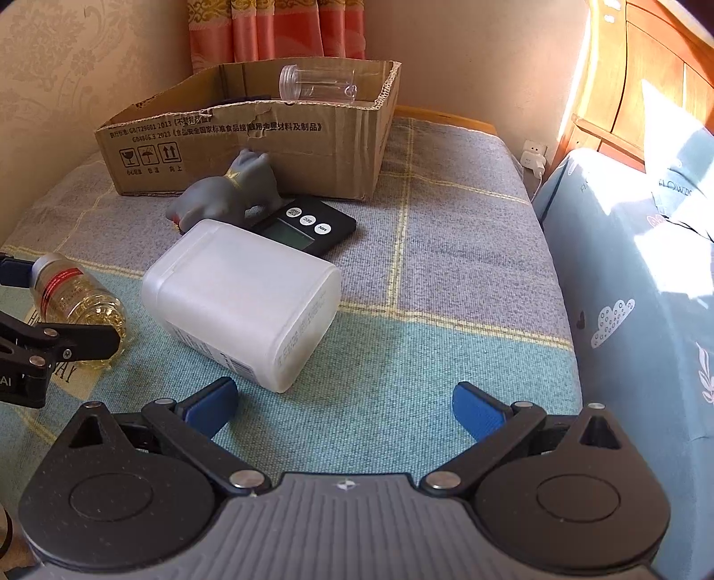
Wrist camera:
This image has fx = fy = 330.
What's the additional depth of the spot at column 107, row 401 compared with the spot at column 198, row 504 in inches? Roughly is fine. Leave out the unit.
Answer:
4
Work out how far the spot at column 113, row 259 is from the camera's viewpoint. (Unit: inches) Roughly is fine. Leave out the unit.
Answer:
8
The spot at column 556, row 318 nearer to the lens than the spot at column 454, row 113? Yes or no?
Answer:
Yes.
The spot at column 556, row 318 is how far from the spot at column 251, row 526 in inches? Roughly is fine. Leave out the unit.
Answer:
8
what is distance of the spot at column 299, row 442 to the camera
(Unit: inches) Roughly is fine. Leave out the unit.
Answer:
5
